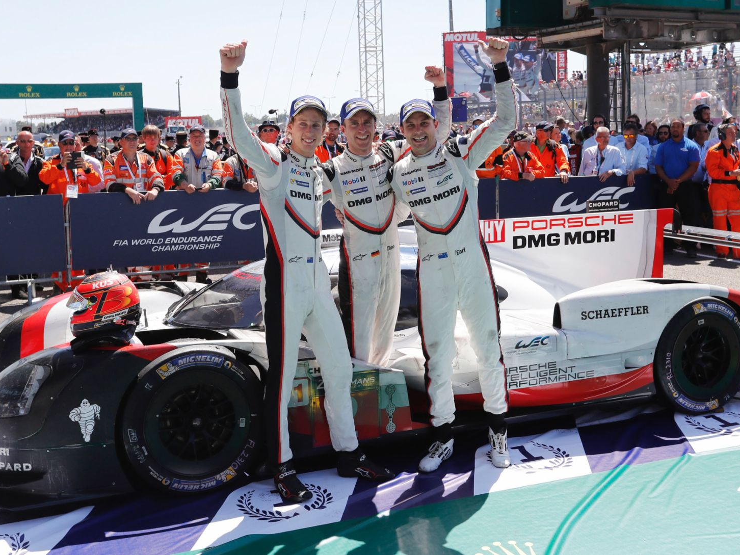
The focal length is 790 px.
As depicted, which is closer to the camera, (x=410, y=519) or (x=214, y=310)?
(x=410, y=519)

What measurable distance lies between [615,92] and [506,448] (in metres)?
15.9

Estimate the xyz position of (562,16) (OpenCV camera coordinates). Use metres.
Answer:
(4.36, -5.91, 17.70)

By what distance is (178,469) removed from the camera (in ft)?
12.5

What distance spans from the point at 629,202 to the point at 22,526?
31.0ft

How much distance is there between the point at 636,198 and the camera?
11.2 m

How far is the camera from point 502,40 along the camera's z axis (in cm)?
425

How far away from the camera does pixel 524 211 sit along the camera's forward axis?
10.5 m

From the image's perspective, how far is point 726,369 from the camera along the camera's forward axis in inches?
188

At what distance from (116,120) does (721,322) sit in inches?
2482

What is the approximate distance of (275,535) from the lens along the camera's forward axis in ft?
11.5

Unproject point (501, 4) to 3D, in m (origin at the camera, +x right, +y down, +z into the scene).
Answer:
(2.92, -6.07, 17.41)

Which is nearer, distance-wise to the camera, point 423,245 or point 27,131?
point 423,245

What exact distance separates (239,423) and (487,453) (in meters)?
1.39

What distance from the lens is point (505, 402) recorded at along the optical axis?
422 centimetres

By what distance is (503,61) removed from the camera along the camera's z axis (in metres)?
4.24

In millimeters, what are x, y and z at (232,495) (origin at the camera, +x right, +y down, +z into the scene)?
(-679, 1076, 3911)

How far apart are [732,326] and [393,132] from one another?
31.3 ft

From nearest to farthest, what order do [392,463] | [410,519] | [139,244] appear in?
[410,519] → [392,463] → [139,244]

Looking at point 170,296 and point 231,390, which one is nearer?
point 231,390

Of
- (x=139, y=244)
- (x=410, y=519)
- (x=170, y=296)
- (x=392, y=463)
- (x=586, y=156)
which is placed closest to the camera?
(x=410, y=519)

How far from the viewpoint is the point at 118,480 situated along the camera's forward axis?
12.2ft

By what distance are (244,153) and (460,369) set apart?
1722mm
